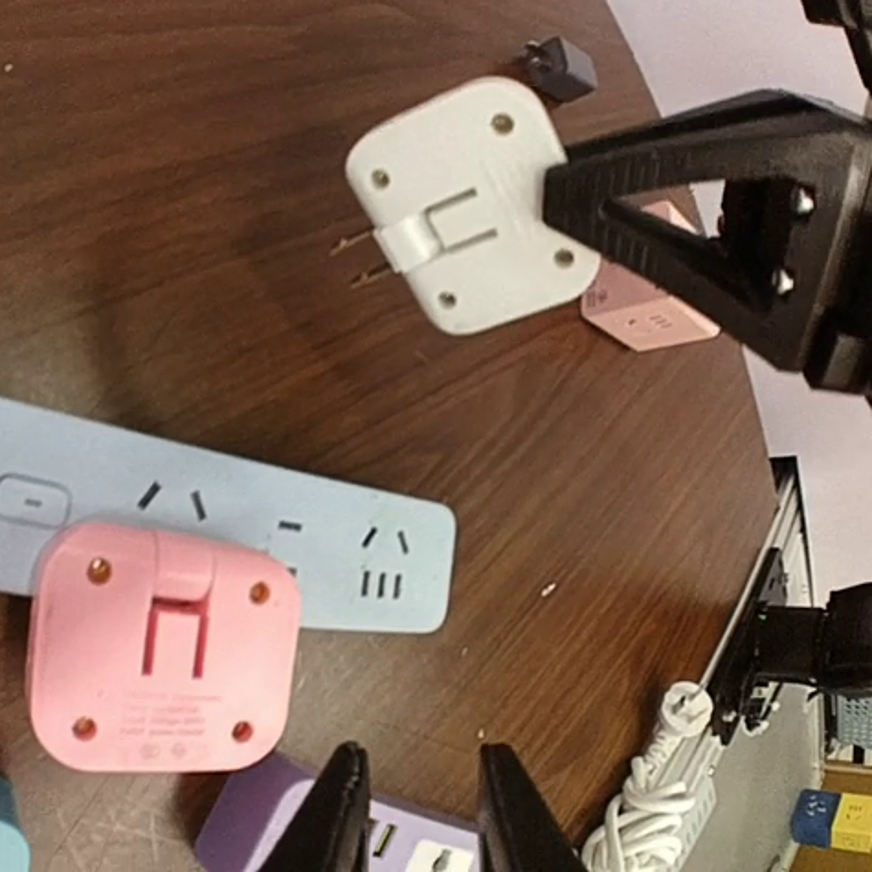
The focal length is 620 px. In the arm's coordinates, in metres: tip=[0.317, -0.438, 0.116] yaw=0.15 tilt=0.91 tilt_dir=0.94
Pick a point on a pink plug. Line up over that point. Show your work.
Pink plug: at (166, 645)
Spot straight below the gripper: (252, 697)
Gap right in the image ≈ -0.023 m
Gap up in the image ≈ 0.015 m
Image right, in the arm's axes = (cos(yaw), sin(yaw)) = (cos(0.15), sin(0.15)) = (0.989, 0.149)
Image up, in the arm's axes = (-sin(yaw), cos(yaw)) = (-0.149, 0.989)
Move = gap right × image right + gap up × image up = -0.023 × (0.989, 0.149) + 0.015 × (-0.149, 0.989) = (-0.025, 0.011) m
Target = tip + move = (0.317, -0.438) + (-0.025, 0.011) = (0.292, -0.427) m
Length of the move = √((-0.025)² + 0.011²) = 0.027 m
Lined up already (within 0.02 m)? 0.027 ≥ 0.02, so no
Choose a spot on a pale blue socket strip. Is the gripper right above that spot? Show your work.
Pale blue socket strip: at (368, 544)
Spot straight below the gripper: (252, 697)
Gap right in the image ≈ 0.045 m
Gap up in the image ≈ 0.040 m
Image right, in the arm's axes = (cos(yaw), sin(yaw)) = (cos(0.15), sin(0.15)) = (0.989, 0.149)
Image up, in the arm's axes = (-sin(yaw), cos(yaw)) = (-0.149, 0.989)
Move = gap right × image right + gap up × image up = 0.045 × (0.989, 0.149) + 0.040 × (-0.149, 0.989) = (0.039, 0.046) m
Target = tip + move = (0.317, -0.438) + (0.039, 0.046) = (0.356, -0.392) m
Length of the move = √(0.039² + 0.046²) = 0.060 m
Lined up (within 0.02 m)? 0.060 ≥ 0.02, so no
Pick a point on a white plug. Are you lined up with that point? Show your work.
White plug: at (458, 210)
Spot straight below the gripper: (252, 697)
Gap right in the image ≈ 0.030 m
Gap up in the image ≈ 0.122 m
Image right, in the arm's axes = (cos(yaw), sin(yaw)) = (cos(0.15), sin(0.15)) = (0.989, 0.149)
Image up, in the arm's axes = (-sin(yaw), cos(yaw)) = (-0.149, 0.989)
Move = gap right × image right + gap up × image up = 0.030 × (0.989, 0.149) + 0.122 × (-0.149, 0.989) = (0.011, 0.125) m
Target = tip + move = (0.317, -0.438) + (0.011, 0.125) = (0.328, -0.313) m
Length of the move = √(0.011² + 0.125²) = 0.125 m
Lined up (within 0.02 m)? 0.125 ≥ 0.02, so no
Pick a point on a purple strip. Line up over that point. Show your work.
Purple strip: at (257, 827)
Spot straight below the gripper: (252, 697)
Gap right in the image ≈ 0.009 m
Gap up in the image ≈ -0.046 m
Image right, in the arm's axes = (cos(yaw), sin(yaw)) = (cos(0.15), sin(0.15)) = (0.989, 0.149)
Image up, in the arm's axes = (-sin(yaw), cos(yaw)) = (-0.149, 0.989)
Move = gap right × image right + gap up × image up = 0.009 × (0.989, 0.149) + (-0.046) × (-0.149, 0.989) = (0.016, -0.044) m
Target = tip + move = (0.317, -0.438) + (0.016, -0.044) = (0.333, -0.482) m
Length of the move = √(0.016² + (-0.044)²) = 0.047 m
Lined up already (within 0.02 m)? 0.047 ≥ 0.02, so no
